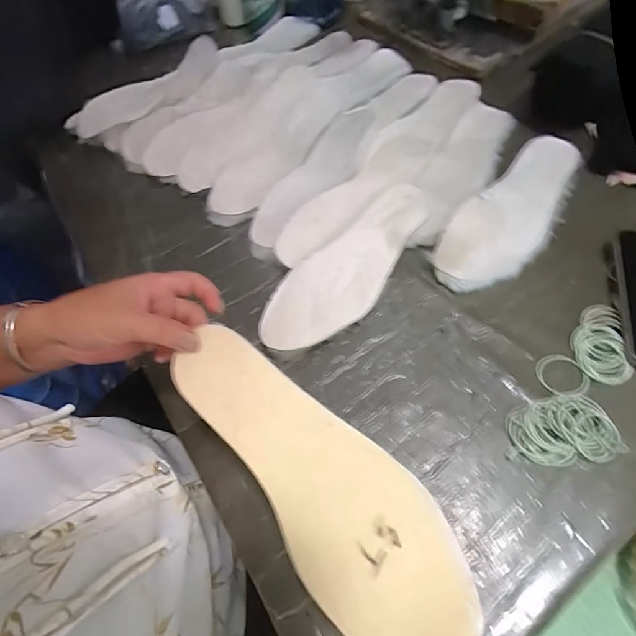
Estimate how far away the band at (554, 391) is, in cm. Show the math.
Endpoints: (537, 378), (589, 378)
True size: about 5.0 cm
Size in the image = 589 - 537 = 52 px
Focal length: about 360 px
Distance from the camera = focal length * true size / size in the image = 360 * 5.0 / 52 = 34.6 cm
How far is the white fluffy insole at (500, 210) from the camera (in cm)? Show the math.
Endpoints: (578, 149), (443, 285)
True size: about 22.9 cm
Size in the image = sqrt((578 - 443)^2 + (285 - 149)^2) = 192 px
Distance from the camera = focal length * true size / size in the image = 360 * 22.9 / 192 = 42.9 cm
